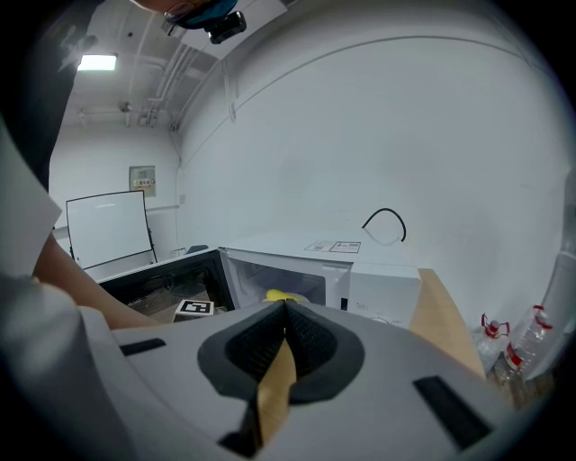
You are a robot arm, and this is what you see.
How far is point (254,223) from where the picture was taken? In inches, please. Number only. 40.3
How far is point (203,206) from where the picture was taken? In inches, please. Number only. 58.2
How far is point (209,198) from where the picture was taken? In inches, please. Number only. 53.9
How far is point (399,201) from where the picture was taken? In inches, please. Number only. 19.6
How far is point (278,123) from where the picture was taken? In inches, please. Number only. 29.9
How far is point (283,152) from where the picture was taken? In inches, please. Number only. 30.7
